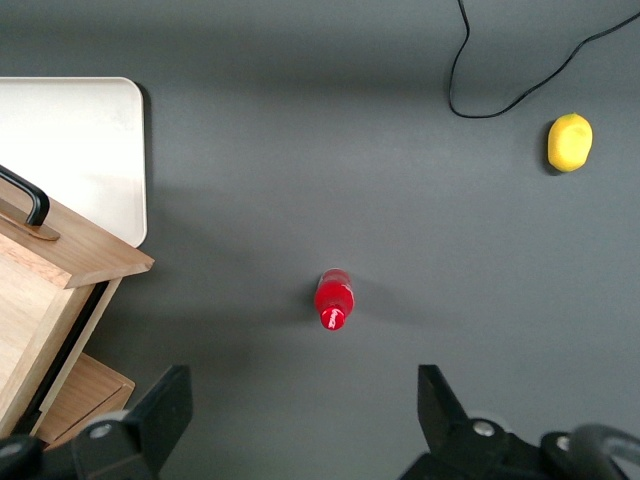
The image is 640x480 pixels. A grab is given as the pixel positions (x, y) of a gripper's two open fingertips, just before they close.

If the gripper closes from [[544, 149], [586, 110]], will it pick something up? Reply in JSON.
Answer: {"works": false, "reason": "slips"}

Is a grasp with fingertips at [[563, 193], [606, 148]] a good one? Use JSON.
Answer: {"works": false, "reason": "misses"}

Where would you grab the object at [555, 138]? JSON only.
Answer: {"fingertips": [[561, 113], [567, 174]]}

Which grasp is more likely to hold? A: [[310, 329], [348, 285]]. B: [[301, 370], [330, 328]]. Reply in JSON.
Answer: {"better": "A", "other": "finger_hits_object"}

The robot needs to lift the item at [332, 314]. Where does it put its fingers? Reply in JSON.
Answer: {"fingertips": [[309, 313], [357, 300]]}

